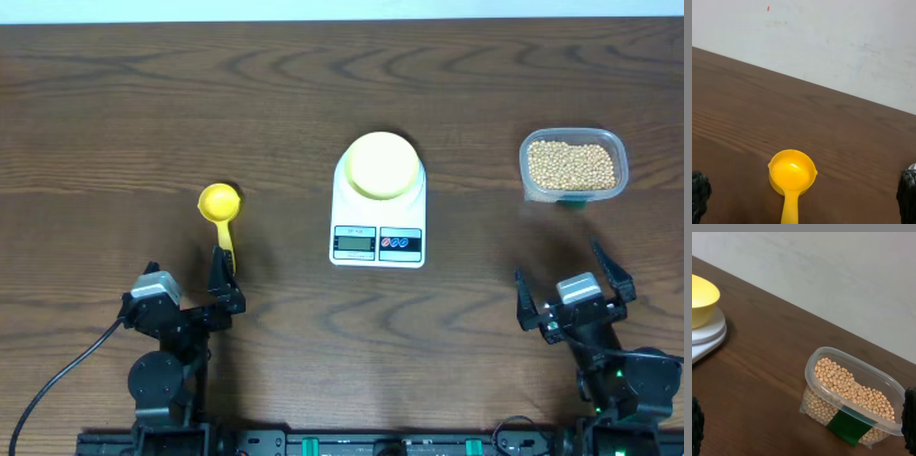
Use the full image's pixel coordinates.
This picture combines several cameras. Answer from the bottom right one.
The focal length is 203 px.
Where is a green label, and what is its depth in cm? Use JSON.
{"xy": [847, 426], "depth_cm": 26.6}
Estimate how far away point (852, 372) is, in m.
0.335
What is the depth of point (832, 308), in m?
0.593
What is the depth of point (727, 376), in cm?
30.7
